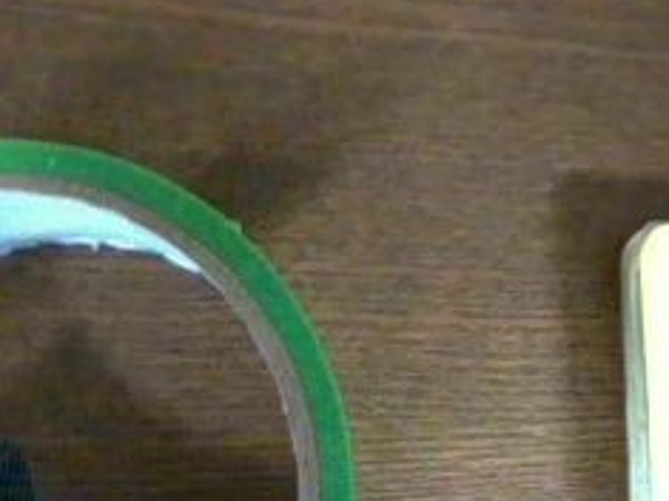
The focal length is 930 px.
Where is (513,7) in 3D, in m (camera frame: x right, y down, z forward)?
(0.036, -0.049, 0.179)

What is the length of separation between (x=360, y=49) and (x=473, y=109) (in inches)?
0.98

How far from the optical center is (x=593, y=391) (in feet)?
0.56

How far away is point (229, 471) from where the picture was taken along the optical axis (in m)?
0.17

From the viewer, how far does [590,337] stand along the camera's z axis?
0.17 meters

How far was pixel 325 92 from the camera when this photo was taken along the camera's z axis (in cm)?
17.7

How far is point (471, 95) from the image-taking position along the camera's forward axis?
177mm

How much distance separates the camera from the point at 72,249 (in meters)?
0.17

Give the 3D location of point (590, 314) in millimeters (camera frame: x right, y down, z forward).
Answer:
(49, 12, 172)

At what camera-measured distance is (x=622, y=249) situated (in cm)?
17.4

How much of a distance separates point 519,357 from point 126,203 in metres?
0.08

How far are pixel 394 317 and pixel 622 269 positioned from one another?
4.3cm

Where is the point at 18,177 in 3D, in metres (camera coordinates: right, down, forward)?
(-0.038, -0.009, 0.123)

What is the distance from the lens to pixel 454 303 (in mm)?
172

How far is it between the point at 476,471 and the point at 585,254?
0.04 metres

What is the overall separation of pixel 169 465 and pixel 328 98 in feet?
0.23

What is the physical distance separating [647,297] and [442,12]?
0.224 ft

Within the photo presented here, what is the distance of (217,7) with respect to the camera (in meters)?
0.18
